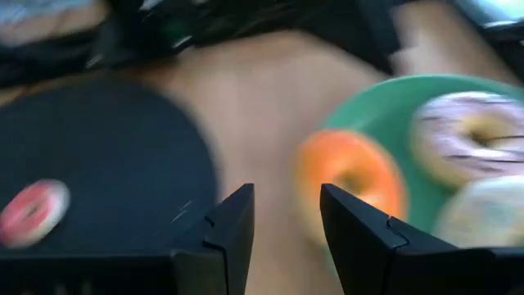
<question>Stitching this image onto the left end of a panorama, would the orange donut at (345, 161) sit nearer the stitch line than the far edge?</question>
<answer>yes</answer>
<question>Suppose the image is a map with north at the bottom. Is the red sprinkled donut at (31, 215) north of the orange donut at (345, 161)?</question>
<answer>yes</answer>
<question>Placing cropped thumbnails of the red sprinkled donut at (31, 215) and the orange donut at (345, 161) side by side in their original left-to-right order, which would be at the left end, the red sprinkled donut at (31, 215) or the orange donut at (345, 161)?</question>
<answer>the red sprinkled donut</answer>
<question>Imagine wiping the image blank with a sideways stroke beginning at the right border. Does the red sprinkled donut at (31, 215) vanish ahead of the centre point?</question>
<answer>no</answer>
